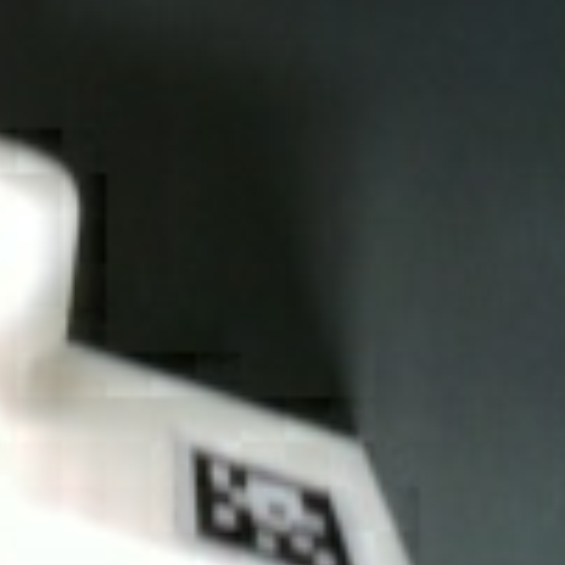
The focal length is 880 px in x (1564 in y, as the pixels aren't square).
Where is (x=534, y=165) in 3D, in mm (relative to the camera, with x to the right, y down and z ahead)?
(39, -10, 140)

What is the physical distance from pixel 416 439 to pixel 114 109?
0.183 feet

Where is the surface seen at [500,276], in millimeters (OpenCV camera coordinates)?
(34, -1, 141)

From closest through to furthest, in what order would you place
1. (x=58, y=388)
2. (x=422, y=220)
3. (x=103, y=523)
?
(x=103, y=523) < (x=58, y=388) < (x=422, y=220)

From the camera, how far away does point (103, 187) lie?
13.1cm

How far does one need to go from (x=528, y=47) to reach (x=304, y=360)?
4.3 centimetres

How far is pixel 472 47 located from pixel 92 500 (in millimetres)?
70

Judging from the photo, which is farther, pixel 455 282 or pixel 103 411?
pixel 455 282

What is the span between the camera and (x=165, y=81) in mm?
130

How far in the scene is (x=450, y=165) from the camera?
0.138 meters

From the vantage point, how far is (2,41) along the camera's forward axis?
0.126 meters

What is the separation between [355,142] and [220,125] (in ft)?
0.067

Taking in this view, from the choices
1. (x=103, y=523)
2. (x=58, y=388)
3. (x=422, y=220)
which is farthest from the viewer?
(x=422, y=220)

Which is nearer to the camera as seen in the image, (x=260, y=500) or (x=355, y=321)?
(x=260, y=500)

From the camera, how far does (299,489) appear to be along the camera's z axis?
12.0 cm

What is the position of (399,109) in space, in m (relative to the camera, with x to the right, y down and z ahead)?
(0.018, -0.015, 0.136)

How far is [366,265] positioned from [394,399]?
1.3 centimetres

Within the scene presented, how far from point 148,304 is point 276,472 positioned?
1.06 inches

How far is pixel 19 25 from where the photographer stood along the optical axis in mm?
126

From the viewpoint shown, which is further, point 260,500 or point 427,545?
point 427,545

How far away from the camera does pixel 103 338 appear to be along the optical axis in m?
0.135

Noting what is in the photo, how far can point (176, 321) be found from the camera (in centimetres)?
13.6

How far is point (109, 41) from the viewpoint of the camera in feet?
0.421
